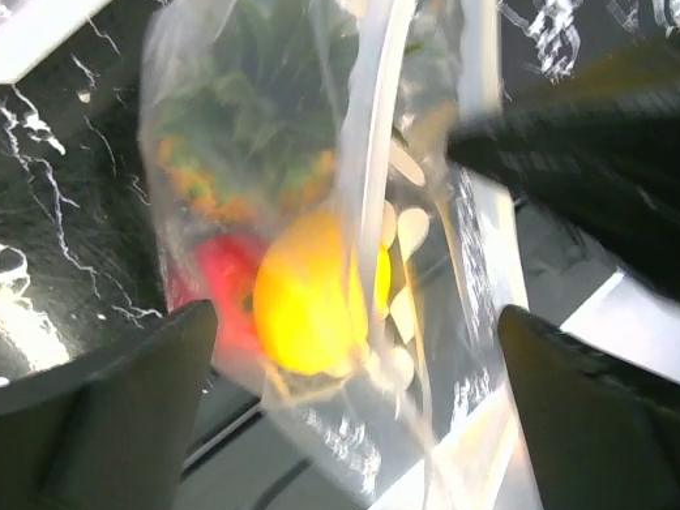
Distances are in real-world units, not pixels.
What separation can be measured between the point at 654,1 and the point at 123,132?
0.51 metres

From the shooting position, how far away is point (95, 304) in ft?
1.05

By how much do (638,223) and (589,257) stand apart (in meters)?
0.38

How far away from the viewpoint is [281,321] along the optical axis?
0.25 m

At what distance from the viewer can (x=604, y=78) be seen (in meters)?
0.12

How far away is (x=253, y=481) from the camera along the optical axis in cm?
36.6

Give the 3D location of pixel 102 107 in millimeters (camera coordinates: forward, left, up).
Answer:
(311, 143, 89)

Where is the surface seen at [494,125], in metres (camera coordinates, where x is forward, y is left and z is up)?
(0.138, -0.043, 0.036)

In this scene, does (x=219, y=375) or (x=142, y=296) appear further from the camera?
(x=219, y=375)

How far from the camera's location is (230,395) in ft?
1.17

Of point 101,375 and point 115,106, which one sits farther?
point 115,106

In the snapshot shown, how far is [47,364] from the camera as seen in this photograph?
312mm

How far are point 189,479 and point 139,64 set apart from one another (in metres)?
0.27

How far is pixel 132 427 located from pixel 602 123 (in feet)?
0.40

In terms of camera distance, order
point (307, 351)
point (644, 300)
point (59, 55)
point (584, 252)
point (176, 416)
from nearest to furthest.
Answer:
point (176, 416), point (307, 351), point (59, 55), point (584, 252), point (644, 300)

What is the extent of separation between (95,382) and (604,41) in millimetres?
531

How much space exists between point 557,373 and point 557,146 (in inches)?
2.43

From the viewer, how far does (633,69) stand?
0.11 metres

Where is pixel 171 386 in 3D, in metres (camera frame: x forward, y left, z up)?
(0.116, 0.038, -0.030)

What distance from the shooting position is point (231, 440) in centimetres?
35.9

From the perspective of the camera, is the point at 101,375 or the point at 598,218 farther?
the point at 598,218

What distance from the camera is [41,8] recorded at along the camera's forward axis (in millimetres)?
209

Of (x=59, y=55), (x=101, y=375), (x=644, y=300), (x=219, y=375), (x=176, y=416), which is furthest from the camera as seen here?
(x=644, y=300)
